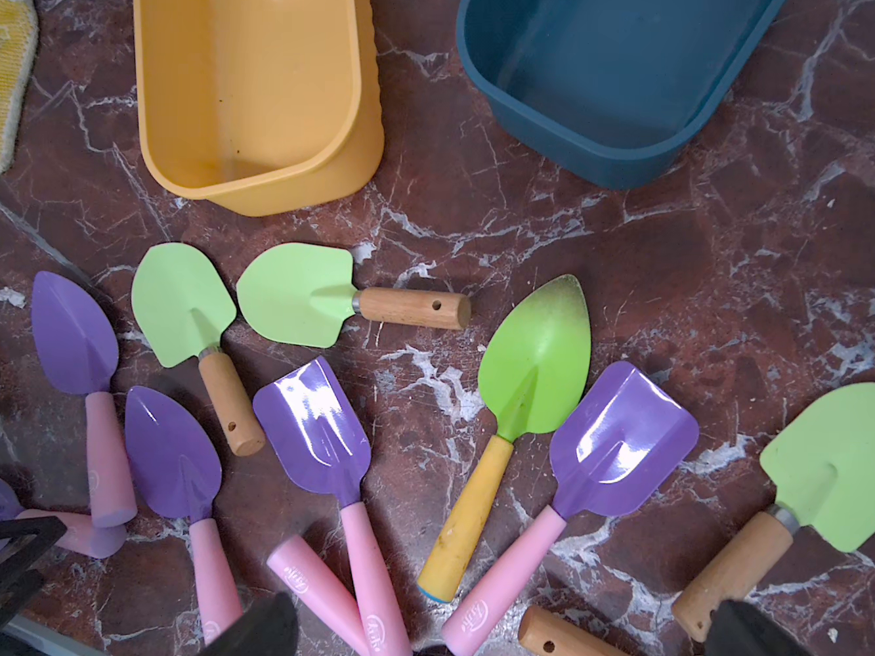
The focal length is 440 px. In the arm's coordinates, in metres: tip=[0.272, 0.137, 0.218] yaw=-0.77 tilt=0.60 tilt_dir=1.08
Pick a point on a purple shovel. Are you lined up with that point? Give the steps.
Purple shovel: at (625, 438)
Spot straight below the gripper: (559, 483)
Error right in the image ~ 0.044 m
Error up in the image ~ 0.028 m
Image right, in the arm's axes = (cos(yaw), sin(yaw)) = (cos(-0.77), sin(-0.77)) = (0.718, -0.696)
Image up, in the arm's axes = (-sin(yaw), cos(yaw)) = (0.696, 0.718)
Move = error right * image right + error up * image up = 0.044 * (0.718, -0.696) + 0.028 * (0.696, 0.718) = (0.051, -0.011) m
Target = tip + move = (0.272, 0.137) + (0.051, -0.011) = (0.323, 0.126) m
Length of the move = sqrt(0.051**2 + (-0.011)**2) = 0.052 m
Lined up (within 0.02 m)? 0.052 >= 0.02, so no
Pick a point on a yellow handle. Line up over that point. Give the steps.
Yellow handle: at (459, 536)
Spot straight below the gripper: (559, 483)
Error right in the image ~ -0.061 m
Error up in the image ~ -0.030 m
Image right, in the arm's axes = (cos(yaw), sin(yaw)) = (cos(-0.77), sin(-0.77)) = (0.718, -0.696)
Image up, in the arm's axes = (-sin(yaw), cos(yaw)) = (0.696, 0.718)
Move = error right * image right + error up * image up = -0.061 * (0.718, -0.696) + (-0.030) * (0.696, 0.718) = (-0.065, 0.021) m
Target = tip + move = (0.272, 0.137) + (-0.065, 0.021) = (0.207, 0.158) m
Length of the move = sqrt((-0.065)**2 + 0.021**2) = 0.068 m
Lined up before moving (within 0.02 m)? 0.068 >= 0.02, so no
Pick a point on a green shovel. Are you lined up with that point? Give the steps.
Green shovel: at (844, 463)
Spot straight below the gripper: (559, 483)
Error right in the image ~ 0.175 m
Error up in the image ~ 0.015 m
Image right, in the arm's axes = (cos(yaw), sin(yaw)) = (cos(-0.77), sin(-0.77)) = (0.718, -0.696)
Image up, in the arm's axes = (-sin(yaw), cos(yaw)) = (0.696, 0.718)
Move = error right * image right + error up * image up = 0.175 * (0.718, -0.696) + 0.015 * (0.696, 0.718) = (0.136, -0.111) m
Target = tip + move = (0.272, 0.137) + (0.136, -0.111) = (0.408, 0.026) m
Length of the move = sqrt(0.136**2 + (-0.111)**2) = 0.176 m
Lined up (within 0.02 m)? 0.176 >= 0.02, so no
